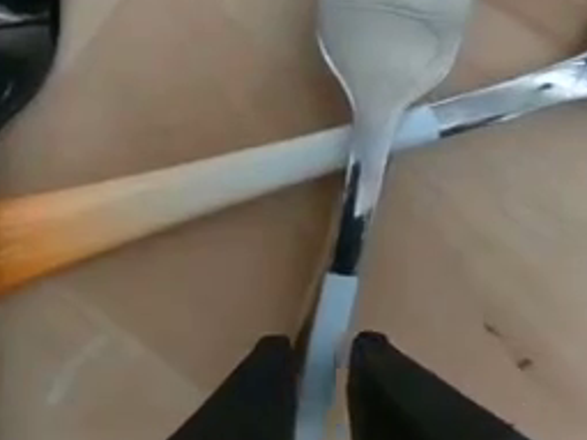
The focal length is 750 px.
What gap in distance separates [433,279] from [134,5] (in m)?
0.062

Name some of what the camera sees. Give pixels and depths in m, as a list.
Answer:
- orange-handled fork [171,194]: 0.109 m
- silver-headed fork [390,12]: 0.108 m

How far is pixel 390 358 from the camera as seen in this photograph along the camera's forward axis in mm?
97

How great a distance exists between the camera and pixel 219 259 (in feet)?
0.374

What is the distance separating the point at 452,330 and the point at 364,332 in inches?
0.69

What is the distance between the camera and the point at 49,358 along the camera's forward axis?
112 millimetres

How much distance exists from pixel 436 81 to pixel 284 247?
33 mm

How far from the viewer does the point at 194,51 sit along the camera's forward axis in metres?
0.111

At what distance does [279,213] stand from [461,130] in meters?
0.030

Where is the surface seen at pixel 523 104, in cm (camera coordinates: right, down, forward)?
(3.4, -1.7, 11.3)

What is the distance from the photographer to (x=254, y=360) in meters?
0.094

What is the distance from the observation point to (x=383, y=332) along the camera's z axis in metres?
0.118

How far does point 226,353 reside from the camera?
115mm

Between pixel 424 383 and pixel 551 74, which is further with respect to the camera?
pixel 551 74

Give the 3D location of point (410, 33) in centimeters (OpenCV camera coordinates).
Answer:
(1.7, -2.7, 10.8)

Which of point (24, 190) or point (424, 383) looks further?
point (24, 190)

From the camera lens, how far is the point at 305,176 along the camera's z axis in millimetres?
110
